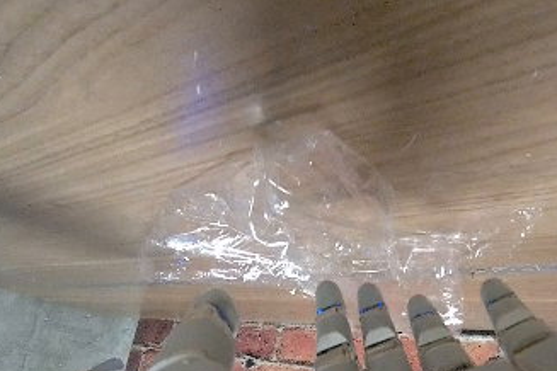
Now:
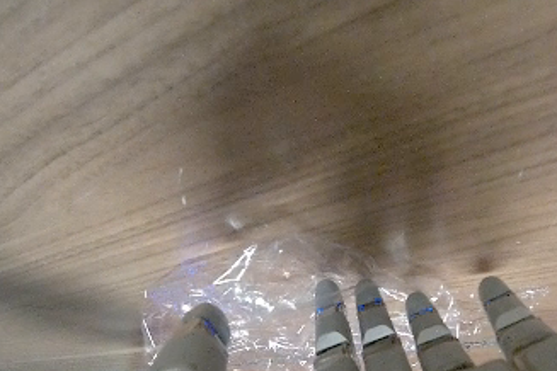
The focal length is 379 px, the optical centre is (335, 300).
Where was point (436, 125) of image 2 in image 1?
[453, 10]
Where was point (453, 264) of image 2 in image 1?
[462, 178]
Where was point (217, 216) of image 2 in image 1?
[230, 110]
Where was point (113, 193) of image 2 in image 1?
[130, 77]
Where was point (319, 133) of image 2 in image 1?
[334, 15]
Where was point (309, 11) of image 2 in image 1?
out of view
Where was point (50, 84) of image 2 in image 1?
out of view
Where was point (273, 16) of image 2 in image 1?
out of view
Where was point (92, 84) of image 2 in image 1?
out of view
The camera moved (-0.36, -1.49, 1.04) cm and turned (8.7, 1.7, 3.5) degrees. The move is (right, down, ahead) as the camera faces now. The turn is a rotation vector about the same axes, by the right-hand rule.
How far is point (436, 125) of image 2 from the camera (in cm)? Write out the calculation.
In image 1: (453, 10)
Lens distortion: small, but non-square pixels can throw off triangulation
Depth by eye ≈ 11.8 cm
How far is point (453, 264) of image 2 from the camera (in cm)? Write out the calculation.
In image 1: (462, 178)
Lens distortion: small, but non-square pixels can throw off triangulation
Depth by eye ≈ 19.8 cm
